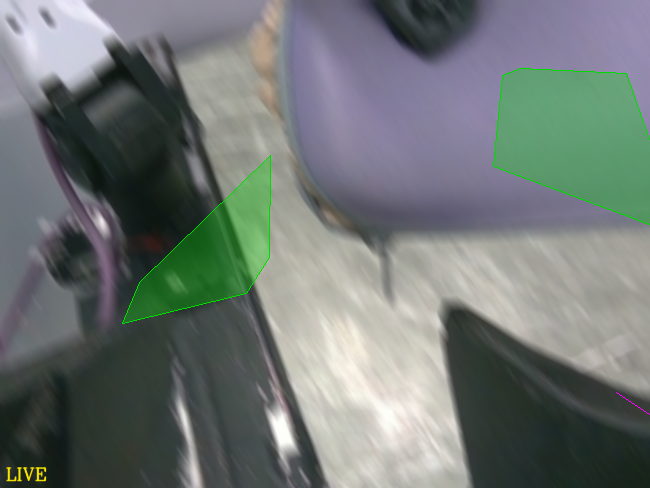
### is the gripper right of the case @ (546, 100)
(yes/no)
No

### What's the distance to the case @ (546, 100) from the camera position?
Approximately 9.7 cm

